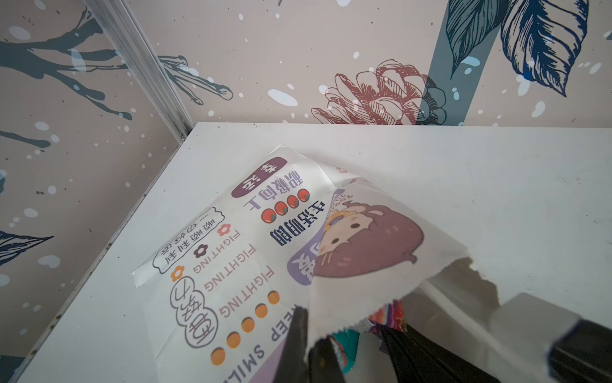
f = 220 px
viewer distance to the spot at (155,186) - 17.2 inches
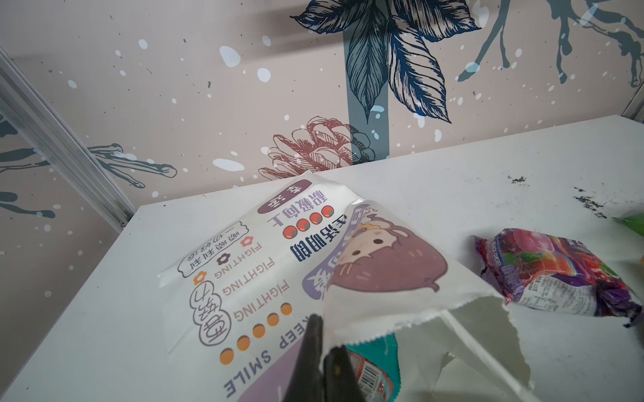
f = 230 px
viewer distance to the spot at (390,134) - 20.0 inches
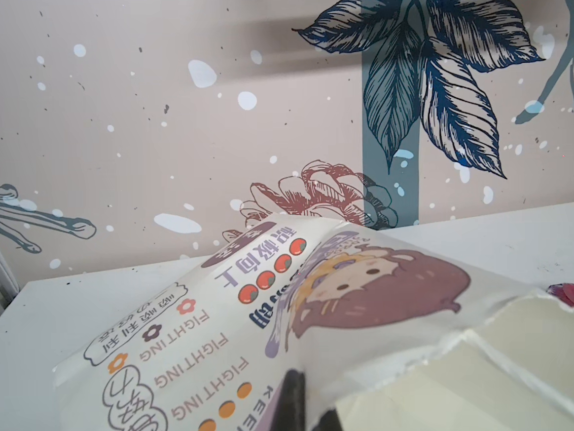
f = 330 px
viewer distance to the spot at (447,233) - 19.0 inches
